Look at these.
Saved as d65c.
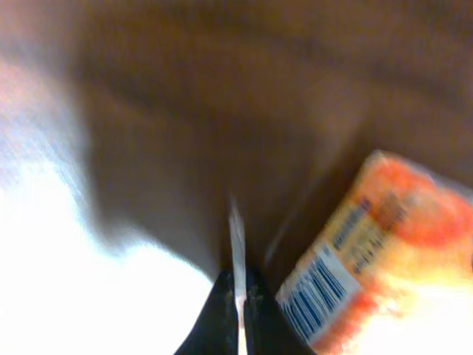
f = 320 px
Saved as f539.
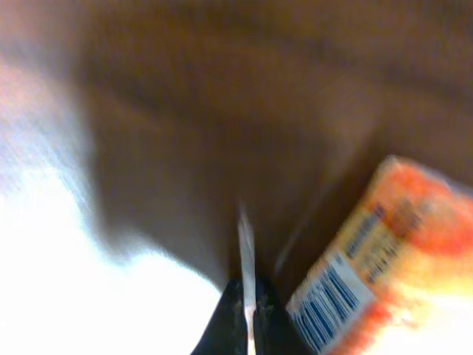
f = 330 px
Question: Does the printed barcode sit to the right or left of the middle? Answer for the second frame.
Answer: right

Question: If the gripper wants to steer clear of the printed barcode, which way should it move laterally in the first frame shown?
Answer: left

